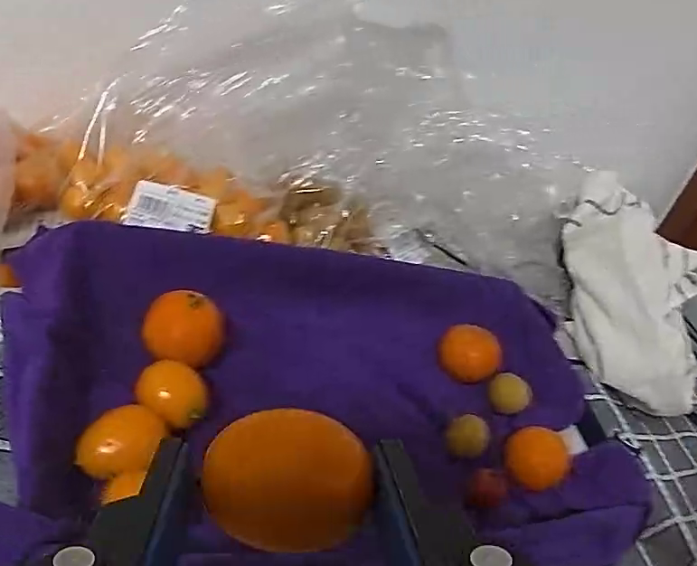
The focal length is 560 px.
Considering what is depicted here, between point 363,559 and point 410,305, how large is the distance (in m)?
0.210

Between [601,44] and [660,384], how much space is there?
1.073ft

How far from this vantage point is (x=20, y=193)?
1.113 ft

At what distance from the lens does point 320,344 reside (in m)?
0.342

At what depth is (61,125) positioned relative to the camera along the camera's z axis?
35.4cm

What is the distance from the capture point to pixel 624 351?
16.13 inches

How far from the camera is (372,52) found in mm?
417

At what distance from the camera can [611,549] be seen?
27.5 centimetres

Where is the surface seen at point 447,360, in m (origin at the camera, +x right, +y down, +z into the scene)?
(0.065, 0.050, 0.357)

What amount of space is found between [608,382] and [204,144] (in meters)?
0.365

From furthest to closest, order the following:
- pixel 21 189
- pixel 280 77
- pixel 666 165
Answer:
pixel 666 165 > pixel 280 77 > pixel 21 189

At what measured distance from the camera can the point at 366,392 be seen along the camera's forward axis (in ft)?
1.062

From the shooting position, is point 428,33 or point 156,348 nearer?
point 156,348

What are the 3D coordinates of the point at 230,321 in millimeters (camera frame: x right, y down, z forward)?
(-70, 23, 326)

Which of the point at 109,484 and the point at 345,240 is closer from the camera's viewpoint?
the point at 109,484

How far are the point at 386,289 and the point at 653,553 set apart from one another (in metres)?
0.263

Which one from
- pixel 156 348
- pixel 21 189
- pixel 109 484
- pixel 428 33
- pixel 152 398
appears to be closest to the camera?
pixel 109 484

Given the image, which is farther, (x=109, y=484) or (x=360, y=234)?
(x=360, y=234)

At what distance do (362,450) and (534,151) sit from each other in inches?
16.30

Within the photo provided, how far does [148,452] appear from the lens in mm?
215

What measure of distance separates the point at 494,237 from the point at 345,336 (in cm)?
21.3

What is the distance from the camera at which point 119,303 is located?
29.3cm

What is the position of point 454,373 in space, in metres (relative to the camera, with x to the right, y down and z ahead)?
(0.070, 0.059, 0.357)
